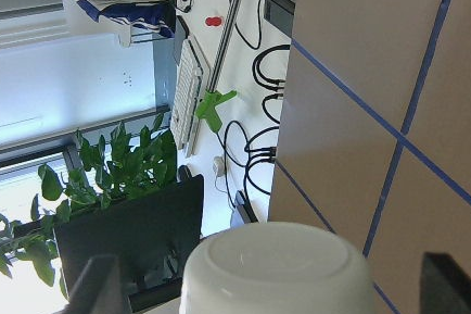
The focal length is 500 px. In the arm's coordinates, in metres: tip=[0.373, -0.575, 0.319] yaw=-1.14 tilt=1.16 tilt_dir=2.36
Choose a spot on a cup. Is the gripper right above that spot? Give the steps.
Cup: at (275, 286)
Going straight down, the gripper lands at: (266, 266)
Gap right in the picture ≈ 0.021 m
Gap up in the picture ≈ 0.016 m (as if seen from straight overhead; perspective puts the point's pixel below the landing spot)
Picture right, in the arm's axes = (cos(yaw), sin(yaw)) = (cos(-1.14), sin(-1.14)) = (0.418, -0.909)
Picture up, in the arm's axes = (-sin(yaw), cos(yaw)) = (0.909, 0.418)
Move = gap right * picture right + gap up * picture up = 0.021 * (0.418, -0.909) + 0.016 * (0.909, 0.418) = (0.023, -0.012) m
Goal = tip + move = (0.373, -0.575) + (0.023, -0.012) = (0.396, -0.587) m
Length of the move = sqrt(0.023^2 + (-0.012)^2) = 0.026 m
Lined up (within 0.02 m)? 0.026 >= 0.02, so no
